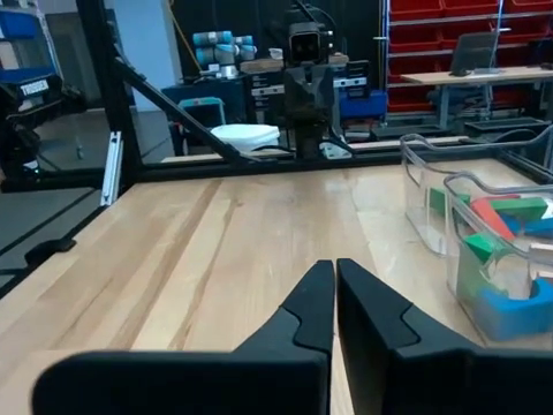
distant one of the surface at (88, 17), the surface at (468, 250) = surface at (88, 17)
measured depth of the surface at (433, 36) (cm) = 356.4
depth reading for the surface at (457, 96) (cm) = 339.1
